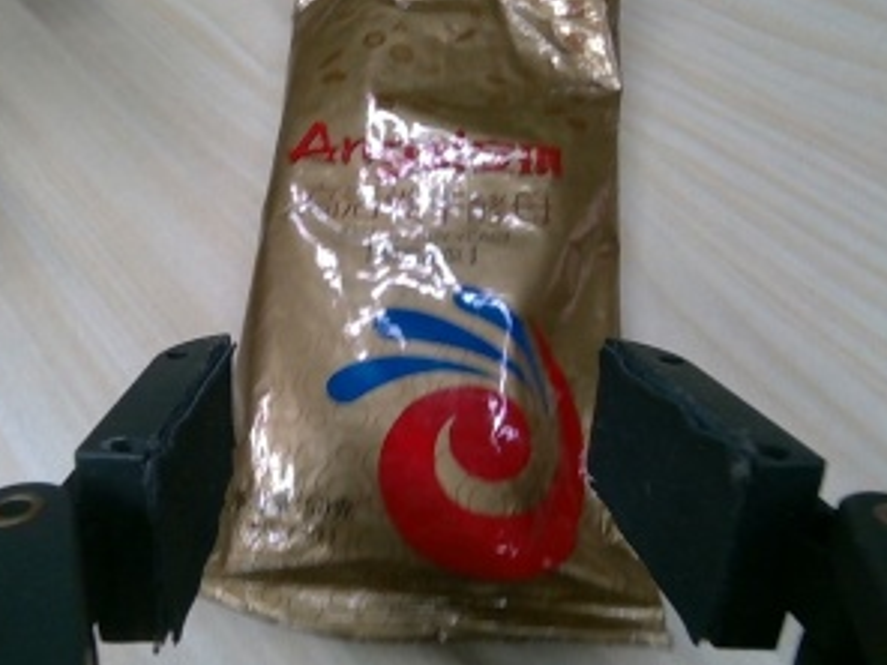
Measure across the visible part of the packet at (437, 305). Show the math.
Physical size ≈ 8.6 cm
Edges: (248, 303), (619, 308)
Size in the image = √((619 − 248)² + (308 − 303)²) = 371 px
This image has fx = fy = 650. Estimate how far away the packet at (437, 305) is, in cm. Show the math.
Depth = focal length × physical size / size in the image = 650 × 8.6 / 371 = 15.1 cm
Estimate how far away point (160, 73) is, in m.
0.210
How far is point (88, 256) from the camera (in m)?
0.183
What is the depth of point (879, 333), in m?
0.153
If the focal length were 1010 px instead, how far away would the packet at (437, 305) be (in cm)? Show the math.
Depth = focal length × physical size / size in the image = 1010 × 8.6 / 371 = 23.4 cm
